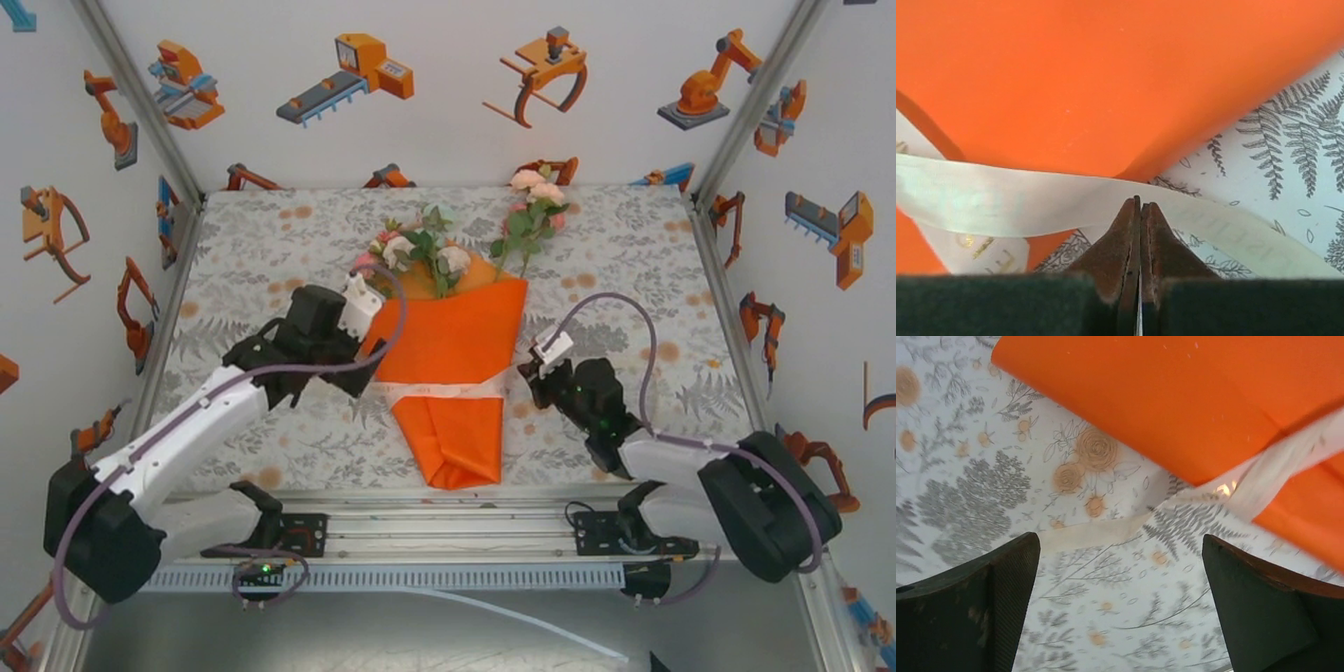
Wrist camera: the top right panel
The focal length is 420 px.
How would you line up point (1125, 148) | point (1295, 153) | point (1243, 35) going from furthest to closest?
point (1295, 153) → point (1243, 35) → point (1125, 148)

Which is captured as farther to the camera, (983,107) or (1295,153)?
(1295,153)

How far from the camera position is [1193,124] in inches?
7.36

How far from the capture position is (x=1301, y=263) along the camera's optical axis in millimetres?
200

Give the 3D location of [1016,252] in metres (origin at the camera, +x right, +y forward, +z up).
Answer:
(-0.037, 0.154, -0.031)

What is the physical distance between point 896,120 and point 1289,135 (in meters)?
0.195

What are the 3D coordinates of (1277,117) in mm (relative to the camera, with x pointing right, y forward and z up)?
(90, 232, 29)

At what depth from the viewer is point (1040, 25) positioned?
0.682 feet

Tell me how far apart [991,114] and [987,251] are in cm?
6.5

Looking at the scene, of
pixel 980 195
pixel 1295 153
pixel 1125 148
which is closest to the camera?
pixel 980 195

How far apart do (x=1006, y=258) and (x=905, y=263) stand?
0.136 ft

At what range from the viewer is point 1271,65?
19.7cm

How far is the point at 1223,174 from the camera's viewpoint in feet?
0.719

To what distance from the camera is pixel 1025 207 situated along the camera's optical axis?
156 millimetres

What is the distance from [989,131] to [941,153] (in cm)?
2.2

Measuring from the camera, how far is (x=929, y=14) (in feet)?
0.681

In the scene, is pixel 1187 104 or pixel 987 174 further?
pixel 1187 104

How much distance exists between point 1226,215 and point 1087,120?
8.4cm

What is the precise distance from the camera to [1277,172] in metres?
0.219

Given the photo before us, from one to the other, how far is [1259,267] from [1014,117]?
136 mm

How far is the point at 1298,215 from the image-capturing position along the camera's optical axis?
211mm

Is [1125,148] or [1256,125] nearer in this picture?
[1125,148]

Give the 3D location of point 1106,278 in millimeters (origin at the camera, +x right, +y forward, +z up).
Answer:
(-2, 80, -21)
